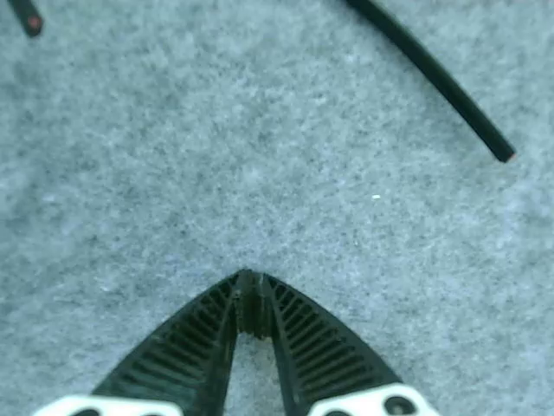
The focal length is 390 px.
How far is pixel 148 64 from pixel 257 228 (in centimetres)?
5.7

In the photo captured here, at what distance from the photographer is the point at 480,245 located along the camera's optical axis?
0.402ft

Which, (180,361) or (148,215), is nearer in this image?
(180,361)

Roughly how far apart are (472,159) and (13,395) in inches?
6.44

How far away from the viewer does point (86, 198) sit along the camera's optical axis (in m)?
0.118

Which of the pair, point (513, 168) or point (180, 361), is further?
point (513, 168)

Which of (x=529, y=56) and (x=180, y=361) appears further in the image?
(x=529, y=56)

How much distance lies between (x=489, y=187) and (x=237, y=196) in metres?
0.077

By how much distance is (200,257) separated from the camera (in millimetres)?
122

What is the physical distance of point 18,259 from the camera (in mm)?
120

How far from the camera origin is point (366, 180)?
0.119 m

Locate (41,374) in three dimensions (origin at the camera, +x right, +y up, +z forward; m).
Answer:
(-0.078, -0.054, 0.126)

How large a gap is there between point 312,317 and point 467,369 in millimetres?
65

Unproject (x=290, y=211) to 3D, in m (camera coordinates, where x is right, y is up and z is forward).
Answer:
(0.002, -0.001, 0.120)

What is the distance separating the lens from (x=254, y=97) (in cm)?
11.5

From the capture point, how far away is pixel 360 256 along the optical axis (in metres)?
0.123

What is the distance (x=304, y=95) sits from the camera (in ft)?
0.377

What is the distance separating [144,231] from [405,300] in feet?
0.278

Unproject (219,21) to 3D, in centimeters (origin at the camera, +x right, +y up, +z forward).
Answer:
(-1.8, 5.3, 11.1)

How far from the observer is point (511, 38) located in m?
0.114

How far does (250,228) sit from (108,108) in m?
0.054
